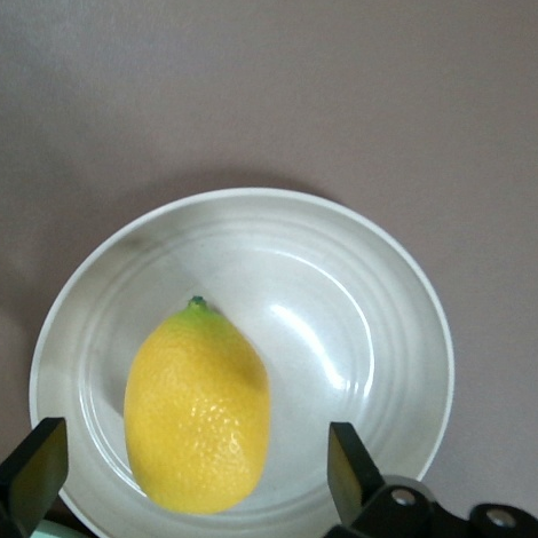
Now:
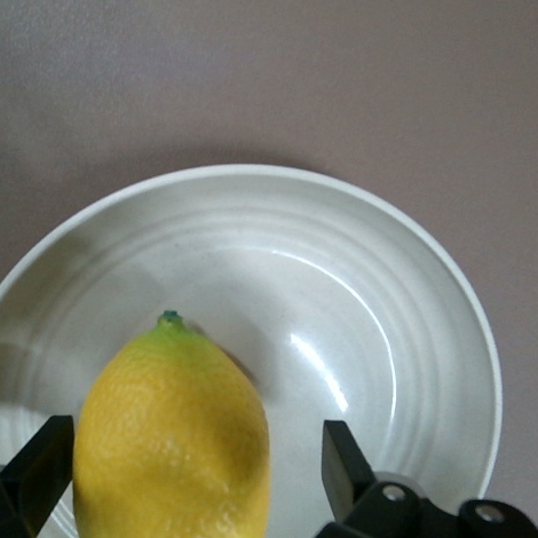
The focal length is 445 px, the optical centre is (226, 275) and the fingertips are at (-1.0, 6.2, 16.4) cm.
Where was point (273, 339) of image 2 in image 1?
[276, 320]
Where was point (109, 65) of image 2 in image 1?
[153, 106]
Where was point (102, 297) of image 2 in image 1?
[143, 284]
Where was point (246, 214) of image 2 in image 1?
[257, 223]
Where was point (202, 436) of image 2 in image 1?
[221, 386]
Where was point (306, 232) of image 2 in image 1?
[303, 237]
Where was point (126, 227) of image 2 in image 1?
[164, 232]
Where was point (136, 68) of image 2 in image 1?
[174, 107]
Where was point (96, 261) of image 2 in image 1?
[140, 258]
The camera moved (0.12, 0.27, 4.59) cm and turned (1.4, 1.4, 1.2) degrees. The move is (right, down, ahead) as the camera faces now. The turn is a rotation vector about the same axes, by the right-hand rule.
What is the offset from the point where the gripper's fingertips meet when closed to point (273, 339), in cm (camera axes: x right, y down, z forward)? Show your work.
Match in image 1: (276, 320)
Lens distortion: small
With the camera's turn undone = (276, 320) rotated by (-1.4, -1.4, -1.2) degrees = (266, 330)
Parallax in y = 330 - 339 = -9 px, too small to triangulate
Estimated depth ≈ 17.1 cm
Right of the camera = (x - centre x) * depth / focal length = (273 - 226) * 17.1 / 445 = 1.8 cm
Down from the camera = (y - centre y) * depth / focal length = (339 - 275) * 17.1 / 445 = 2.5 cm
Offset = (right, down, depth) - fingertips = (1.8, 2.5, 17.1) - (-1.0, 6.2, 16.4) = (2.8, -3.7, 0.7) cm
Would closing now pinch that exact spot? no
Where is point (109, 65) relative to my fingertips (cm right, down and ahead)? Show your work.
Match in image 1: (153, 106)
Lens distortion: small
With the camera's turn undone = (153, 106) rotated by (-1.4, -1.4, -1.2) degrees = (139, 119)
Parallax in y = 119 - 65 = 54 px
Pixels from centre = 119 - 275 = -156 px
Depth = (focal length * move down - pixels from centre * move ahead) / parallax = (445 * 0.27 - (-156) * 4.59) / 54 = (120.15 - (-716.04)) / 54 = 836.19 / 54 = 15.5 cm
Right of the camera = (x - centre x) * depth / focal length = (109 - 226) * 15.5 / 445 = -4.1 cm
Down from the camera = (y - centre y) * depth / focal length = (65 - 275) * 15.5 / 445 = -7.3 cm
Offset = (right, down, depth) - fingertips = (-4.1, -7.3, 15.5) - (-1.0, 6.2, 16.4) = (-3.1, -13.5, -0.9) cm
Would closing now pinch that exact spot? no
